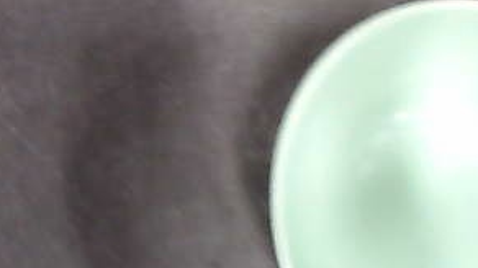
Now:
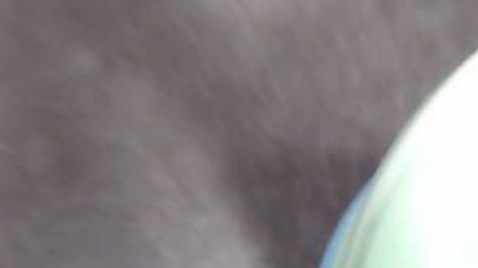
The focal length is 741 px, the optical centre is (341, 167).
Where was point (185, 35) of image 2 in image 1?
out of view
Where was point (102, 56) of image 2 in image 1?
out of view
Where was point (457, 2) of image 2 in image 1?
out of view
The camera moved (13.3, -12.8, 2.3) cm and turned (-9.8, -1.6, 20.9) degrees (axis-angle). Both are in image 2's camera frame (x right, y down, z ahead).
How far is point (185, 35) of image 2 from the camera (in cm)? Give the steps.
In image 1: out of view, so can't triangulate
Depth by eye ≈ 28.1 cm
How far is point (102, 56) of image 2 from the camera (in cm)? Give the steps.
In image 1: out of view, so can't triangulate
Depth by eye ≈ 27.4 cm
